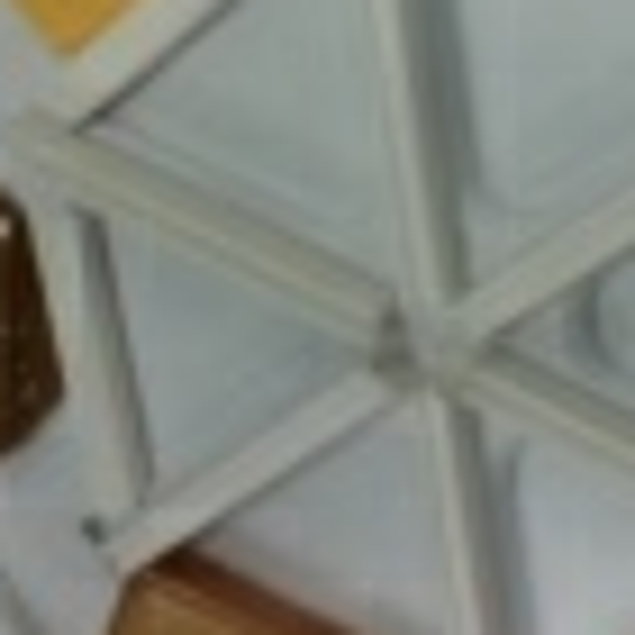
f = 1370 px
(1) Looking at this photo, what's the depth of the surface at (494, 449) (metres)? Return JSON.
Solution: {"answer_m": 0.263}
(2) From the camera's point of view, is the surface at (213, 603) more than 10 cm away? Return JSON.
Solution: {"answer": true}
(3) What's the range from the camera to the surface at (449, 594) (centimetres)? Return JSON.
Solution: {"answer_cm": 26.3}
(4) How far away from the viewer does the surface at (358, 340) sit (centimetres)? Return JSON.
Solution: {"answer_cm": 25.2}
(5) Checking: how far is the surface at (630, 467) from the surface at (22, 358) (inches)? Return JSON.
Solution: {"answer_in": 5.2}
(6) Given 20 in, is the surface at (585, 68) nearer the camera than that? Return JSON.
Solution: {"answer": true}
